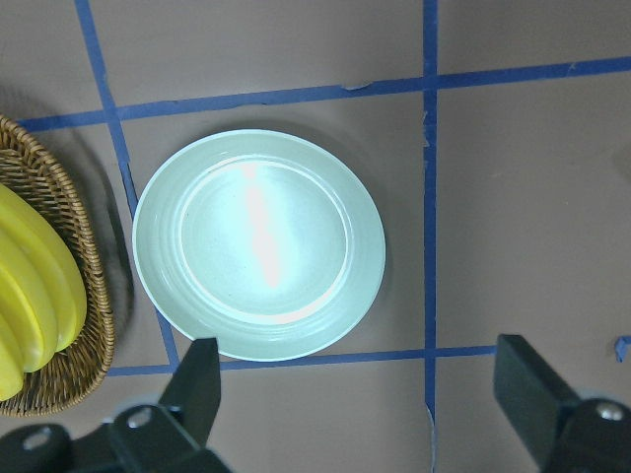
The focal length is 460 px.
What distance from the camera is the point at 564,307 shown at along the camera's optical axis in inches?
15.75

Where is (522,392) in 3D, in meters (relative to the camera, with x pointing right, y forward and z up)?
(0.054, 0.125, -0.043)

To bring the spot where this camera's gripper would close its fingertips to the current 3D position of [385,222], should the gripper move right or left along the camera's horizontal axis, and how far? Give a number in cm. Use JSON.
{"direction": "right", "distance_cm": 3.9}

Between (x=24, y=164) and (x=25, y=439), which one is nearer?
(x=25, y=439)

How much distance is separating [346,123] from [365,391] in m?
0.253

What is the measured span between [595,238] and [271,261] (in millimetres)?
265

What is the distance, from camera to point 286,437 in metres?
0.466

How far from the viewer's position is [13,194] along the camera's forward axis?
0.348 metres

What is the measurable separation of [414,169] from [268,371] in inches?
9.07

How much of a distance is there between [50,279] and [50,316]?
0.095 feet

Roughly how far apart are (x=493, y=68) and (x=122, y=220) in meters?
0.309

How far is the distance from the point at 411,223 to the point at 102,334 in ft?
0.895

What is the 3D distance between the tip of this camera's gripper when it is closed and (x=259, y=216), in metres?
0.224

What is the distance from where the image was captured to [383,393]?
0.441 meters

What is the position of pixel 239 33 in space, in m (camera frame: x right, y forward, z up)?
(-0.059, 0.323, 0.141)

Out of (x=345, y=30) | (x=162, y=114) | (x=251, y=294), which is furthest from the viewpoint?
(x=251, y=294)

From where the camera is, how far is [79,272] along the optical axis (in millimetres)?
374

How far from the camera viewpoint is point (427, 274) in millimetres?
391

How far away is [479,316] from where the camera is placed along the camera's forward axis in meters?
0.406

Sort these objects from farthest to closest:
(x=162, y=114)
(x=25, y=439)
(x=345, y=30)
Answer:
(x=162, y=114) → (x=345, y=30) → (x=25, y=439)

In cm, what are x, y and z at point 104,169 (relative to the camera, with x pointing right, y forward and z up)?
(-17.3, 36.3, 5.2)

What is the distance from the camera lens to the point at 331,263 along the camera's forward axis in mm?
381

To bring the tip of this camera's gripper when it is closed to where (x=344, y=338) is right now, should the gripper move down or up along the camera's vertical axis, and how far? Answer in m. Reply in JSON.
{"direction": "down", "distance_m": 0.055}

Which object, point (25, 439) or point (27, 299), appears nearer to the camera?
point (25, 439)

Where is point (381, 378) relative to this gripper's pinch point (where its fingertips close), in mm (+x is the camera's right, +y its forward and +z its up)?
(43, 275, -96)

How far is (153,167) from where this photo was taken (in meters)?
0.361

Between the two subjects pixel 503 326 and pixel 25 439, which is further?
pixel 503 326
